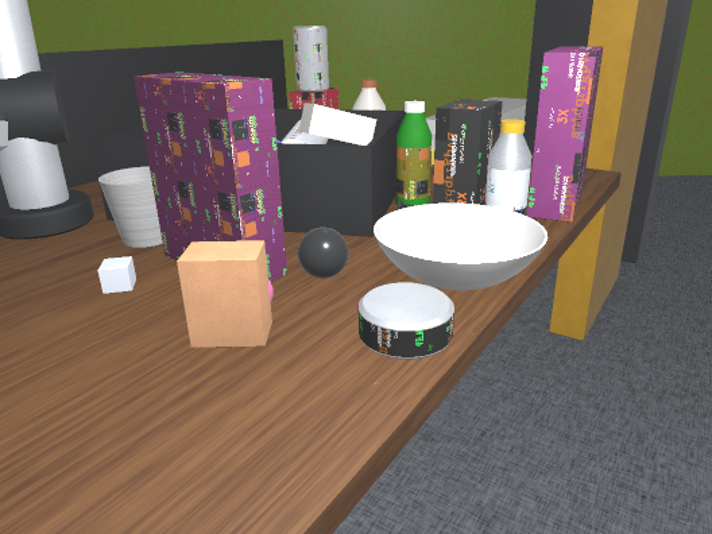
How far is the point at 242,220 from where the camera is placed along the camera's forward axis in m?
0.56

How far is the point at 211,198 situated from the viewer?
1.888ft

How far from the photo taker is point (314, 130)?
81.0cm

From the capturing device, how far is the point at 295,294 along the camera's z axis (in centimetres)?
58.0

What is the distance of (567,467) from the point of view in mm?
1347

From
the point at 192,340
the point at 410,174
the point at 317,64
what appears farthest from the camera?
the point at 317,64

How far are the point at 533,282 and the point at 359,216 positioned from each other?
0.770 feet

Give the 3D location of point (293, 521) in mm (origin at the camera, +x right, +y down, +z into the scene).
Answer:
(-36, 146, 320)

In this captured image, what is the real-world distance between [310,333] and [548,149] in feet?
1.44

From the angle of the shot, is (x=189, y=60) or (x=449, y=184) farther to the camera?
(x=189, y=60)

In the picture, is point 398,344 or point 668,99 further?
point 668,99

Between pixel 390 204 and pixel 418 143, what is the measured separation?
10.7 centimetres

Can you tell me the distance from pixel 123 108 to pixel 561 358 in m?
1.45

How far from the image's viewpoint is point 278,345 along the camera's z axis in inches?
19.30

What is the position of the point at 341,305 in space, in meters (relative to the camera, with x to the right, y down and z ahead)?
(-0.014, 0.039, 0.556)

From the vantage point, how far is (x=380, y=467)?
38.4cm

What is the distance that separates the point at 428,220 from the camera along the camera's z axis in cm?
67.4
